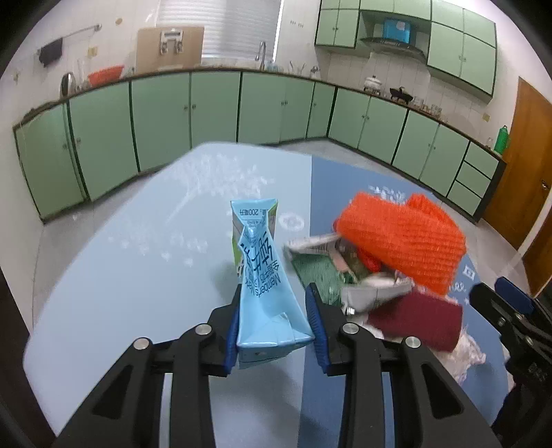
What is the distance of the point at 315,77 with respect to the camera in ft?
7.524

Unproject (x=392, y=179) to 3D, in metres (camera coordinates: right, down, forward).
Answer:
(0.277, -0.132, 0.438)

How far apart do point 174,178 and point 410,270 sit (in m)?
0.357

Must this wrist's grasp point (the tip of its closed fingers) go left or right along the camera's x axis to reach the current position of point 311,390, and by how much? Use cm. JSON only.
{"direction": "right", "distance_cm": 2.5}

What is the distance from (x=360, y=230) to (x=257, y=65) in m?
2.195

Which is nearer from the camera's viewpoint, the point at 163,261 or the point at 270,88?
the point at 163,261

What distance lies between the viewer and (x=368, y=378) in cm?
4.9

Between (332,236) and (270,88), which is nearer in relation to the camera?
(332,236)

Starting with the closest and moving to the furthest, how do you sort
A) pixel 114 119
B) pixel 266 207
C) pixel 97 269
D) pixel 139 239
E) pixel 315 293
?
pixel 315 293, pixel 266 207, pixel 97 269, pixel 139 239, pixel 114 119

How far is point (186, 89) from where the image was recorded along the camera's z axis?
44.06 inches

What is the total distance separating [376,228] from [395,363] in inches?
5.46

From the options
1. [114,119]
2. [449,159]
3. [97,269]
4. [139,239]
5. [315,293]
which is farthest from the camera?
[449,159]

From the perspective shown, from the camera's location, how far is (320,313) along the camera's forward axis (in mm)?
86

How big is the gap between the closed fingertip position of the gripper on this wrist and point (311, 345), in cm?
6.3

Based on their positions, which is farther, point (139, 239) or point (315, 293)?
point (139, 239)

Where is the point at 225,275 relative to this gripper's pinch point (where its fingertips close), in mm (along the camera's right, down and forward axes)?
(-48, 4, 62)

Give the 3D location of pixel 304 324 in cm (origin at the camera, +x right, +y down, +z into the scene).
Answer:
(1.1, 3.8, 8.3)

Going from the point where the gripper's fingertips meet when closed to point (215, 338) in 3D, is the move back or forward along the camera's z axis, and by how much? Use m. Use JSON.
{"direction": "back", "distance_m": 0.058}

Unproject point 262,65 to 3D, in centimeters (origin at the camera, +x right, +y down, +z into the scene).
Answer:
(-14.7, -178.5, 171.0)

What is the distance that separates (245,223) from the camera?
0.436 feet

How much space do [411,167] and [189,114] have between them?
213.4 centimetres

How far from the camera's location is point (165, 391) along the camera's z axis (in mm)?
96

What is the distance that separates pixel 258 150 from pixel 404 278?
1.293 ft

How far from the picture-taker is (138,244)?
0.671ft

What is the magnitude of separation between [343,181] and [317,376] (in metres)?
0.337

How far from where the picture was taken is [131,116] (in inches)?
38.22

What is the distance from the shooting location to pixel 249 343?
75 millimetres
